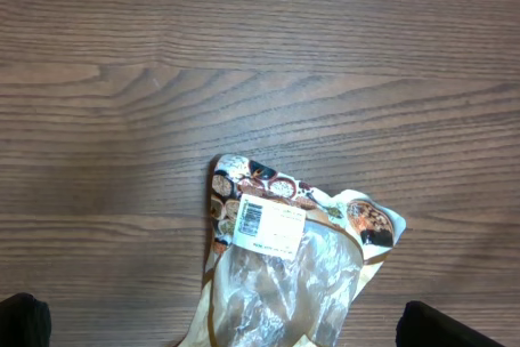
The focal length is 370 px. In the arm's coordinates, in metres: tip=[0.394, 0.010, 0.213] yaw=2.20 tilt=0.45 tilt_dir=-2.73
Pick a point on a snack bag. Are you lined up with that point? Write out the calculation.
Snack bag: at (303, 242)
Going straight down, the gripper lands at: (193, 222)
Gap right in the picture ≈ 0.078 m
Gap up in the picture ≈ -0.010 m
Picture right, in the arm's axes = (cos(yaw), sin(yaw)) = (cos(2.20), sin(2.20)) = (-0.589, 0.808)
Picture up, in the arm's axes = (-sin(yaw), cos(yaw)) = (-0.808, -0.589)
Move = gap right × picture right + gap up × picture up = 0.078 × (-0.589, 0.808) + (-0.010) × (-0.808, -0.589) = (-0.038, 0.069) m
New position = tip + move = (0.394, 0.010) + (-0.038, 0.069) = (0.356, 0.079) m
Distance to move = √((-0.038)² + 0.069²) = 0.079 m
Lined up (within 0.02 m)? 0.079 ≥ 0.02, so no
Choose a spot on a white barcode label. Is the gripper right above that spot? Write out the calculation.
White barcode label: at (270, 220)
Going straight down, the gripper lands at: (193, 222)
Gap right in the picture ≈ 0.054 m
Gap up in the picture ≈ 0.006 m
Picture right, in the arm's axes = (cos(yaw), sin(yaw)) = (cos(2.20), sin(2.20)) = (-0.589, 0.808)
Picture up, in the arm's axes = (-sin(yaw), cos(yaw)) = (-0.808, -0.589)
Move = gap right × picture right + gap up × picture up = 0.054 × (-0.589, 0.808) + 0.006 × (-0.808, -0.589) = (-0.037, 0.040) m
New position = tip + move = (0.394, 0.010) + (-0.037, 0.040) = (0.357, 0.050) m
Distance to move = √((-0.037)² + 0.040²) = 0.054 m
Lined up (within 0.02 m)? 0.054 ≥ 0.02, so no
